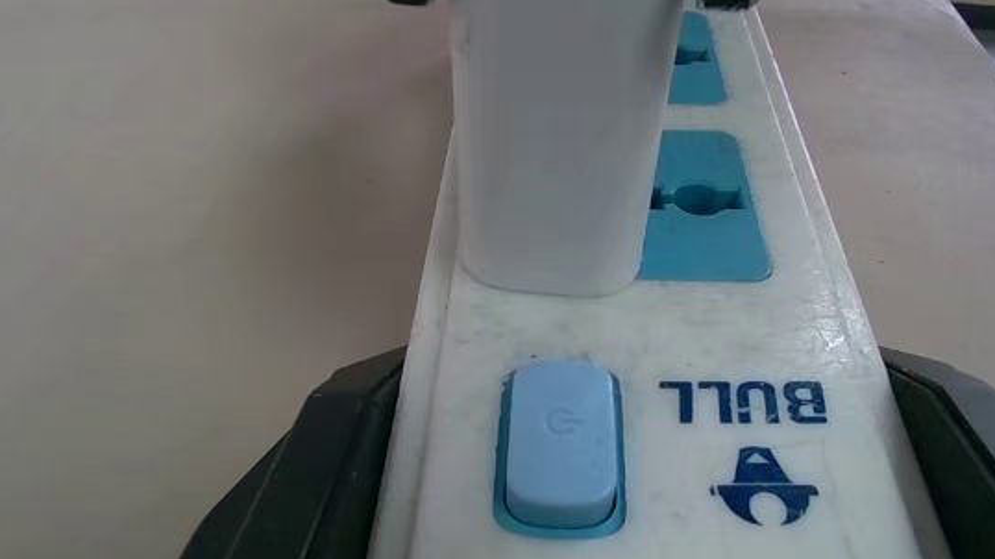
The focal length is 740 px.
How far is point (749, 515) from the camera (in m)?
0.073
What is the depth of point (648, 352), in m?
0.087
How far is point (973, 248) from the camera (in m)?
0.159
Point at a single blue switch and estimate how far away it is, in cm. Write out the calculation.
Pixel: (559, 448)
Endpoints: (498, 445), (620, 445)
Size in the image = 620 − 498 = 122 px
Actual size ≈ 1.3 cm
Distance from the camera = focal length × actual size / size in the image = 740 × 1.3 / 122 = 7.9 cm
